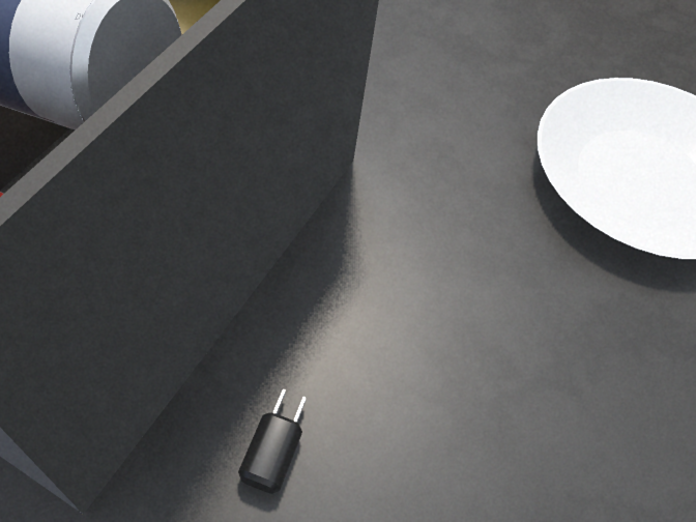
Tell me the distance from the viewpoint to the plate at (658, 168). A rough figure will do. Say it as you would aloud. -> Fifty-three centimetres.
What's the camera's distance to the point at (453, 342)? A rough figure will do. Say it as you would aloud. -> Forty-four centimetres.
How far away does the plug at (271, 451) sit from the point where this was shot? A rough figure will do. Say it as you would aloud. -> Thirty-seven centimetres.
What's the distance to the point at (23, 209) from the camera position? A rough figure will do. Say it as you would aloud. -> Twenty centimetres.
